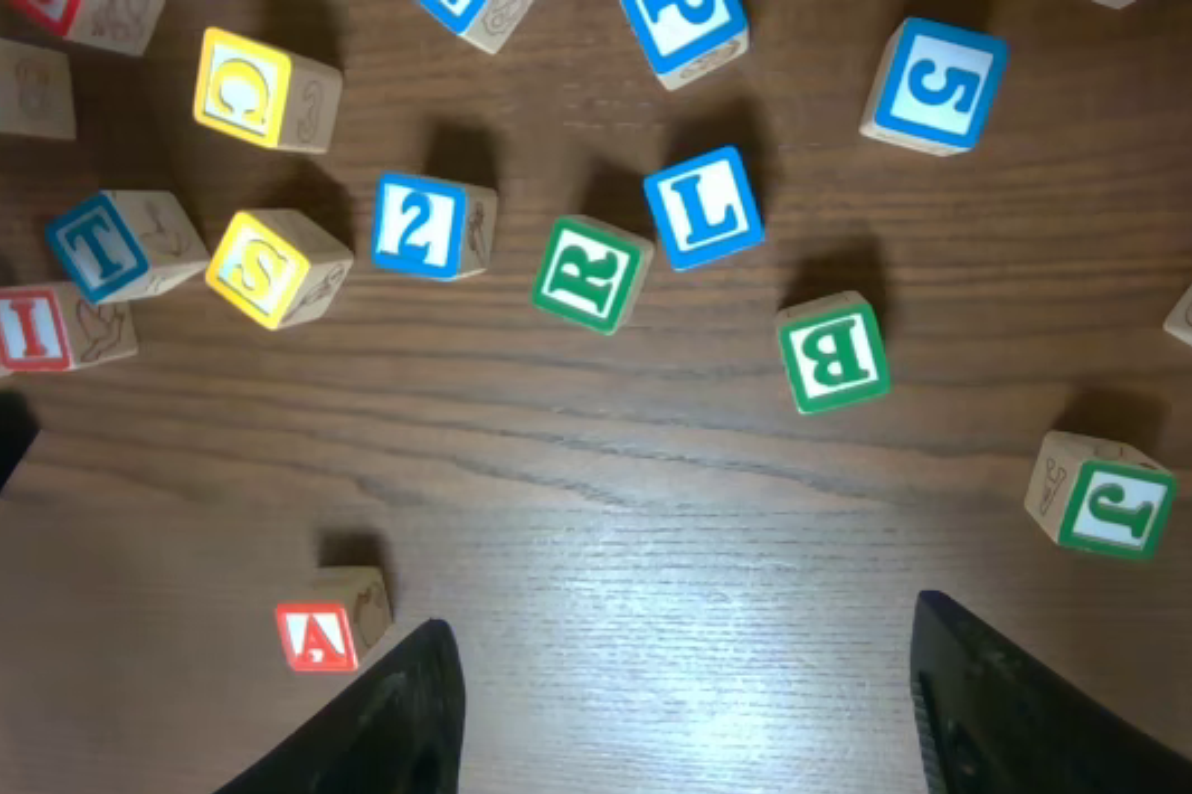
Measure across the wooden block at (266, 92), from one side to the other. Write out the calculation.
Physical size ≈ 3.0 cm
Edges: (250, 142), (280, 51)
Apparent size = √((280 − 250)² + (142 − 51)²) = 96 px
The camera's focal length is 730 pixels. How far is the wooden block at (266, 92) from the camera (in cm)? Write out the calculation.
Depth = focal length × physical size ÷ apparent size = 730 × 3.0 ÷ 96 = 22.8 cm
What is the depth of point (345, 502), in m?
0.297
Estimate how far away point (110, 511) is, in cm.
31.2
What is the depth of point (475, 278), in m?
0.266
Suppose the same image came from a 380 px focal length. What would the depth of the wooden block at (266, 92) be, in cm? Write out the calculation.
Depth = focal length × physical size ÷ apparent size = 380 × 3.0 ÷ 96 = 11.9 cm
